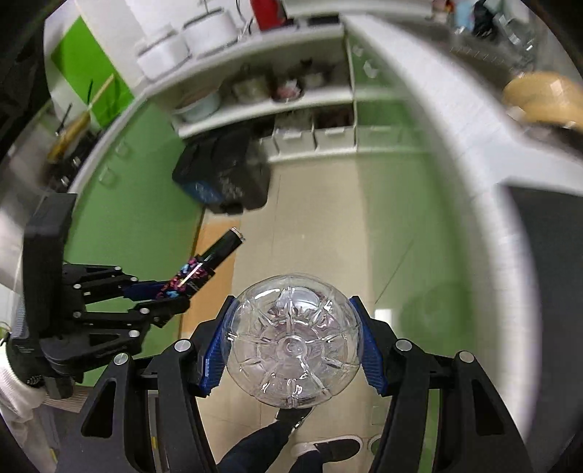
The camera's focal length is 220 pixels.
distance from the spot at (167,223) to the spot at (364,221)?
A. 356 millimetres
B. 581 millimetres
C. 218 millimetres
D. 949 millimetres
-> D.
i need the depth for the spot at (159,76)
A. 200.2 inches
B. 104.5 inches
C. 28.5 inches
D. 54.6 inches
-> C.
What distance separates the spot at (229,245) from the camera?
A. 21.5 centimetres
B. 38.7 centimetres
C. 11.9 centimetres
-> A.
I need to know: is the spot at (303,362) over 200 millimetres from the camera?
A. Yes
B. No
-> B.
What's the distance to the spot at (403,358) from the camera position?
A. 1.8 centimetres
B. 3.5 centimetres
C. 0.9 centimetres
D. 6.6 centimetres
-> D.
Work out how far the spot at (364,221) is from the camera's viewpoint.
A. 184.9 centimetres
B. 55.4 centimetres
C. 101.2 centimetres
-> C.
